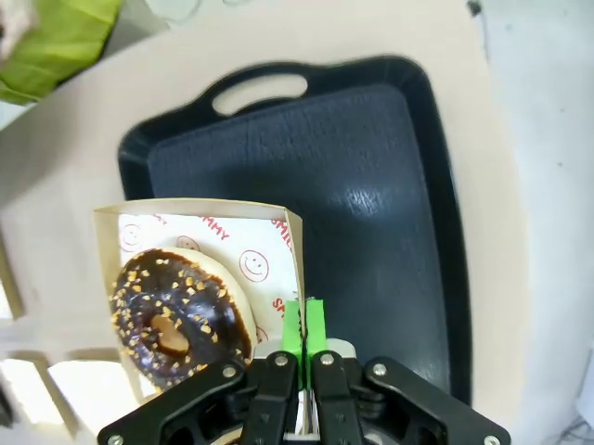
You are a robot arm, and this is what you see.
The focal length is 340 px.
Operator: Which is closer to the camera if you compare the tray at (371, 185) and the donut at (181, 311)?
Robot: The donut
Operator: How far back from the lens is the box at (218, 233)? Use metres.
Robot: 0.170 m
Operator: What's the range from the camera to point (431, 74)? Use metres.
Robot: 0.271 m
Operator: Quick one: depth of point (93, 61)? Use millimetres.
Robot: 314 mm
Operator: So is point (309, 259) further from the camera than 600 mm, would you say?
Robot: No
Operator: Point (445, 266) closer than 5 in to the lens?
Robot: No
